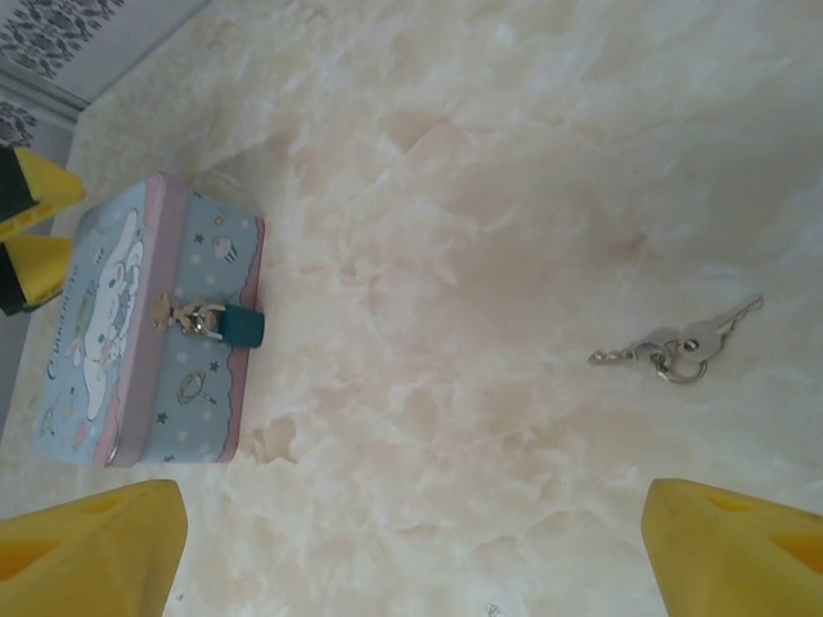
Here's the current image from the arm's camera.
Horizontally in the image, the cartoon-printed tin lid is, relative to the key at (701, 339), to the left.
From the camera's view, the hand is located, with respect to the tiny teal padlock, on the right.
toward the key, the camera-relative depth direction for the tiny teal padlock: closer
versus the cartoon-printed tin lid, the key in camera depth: closer
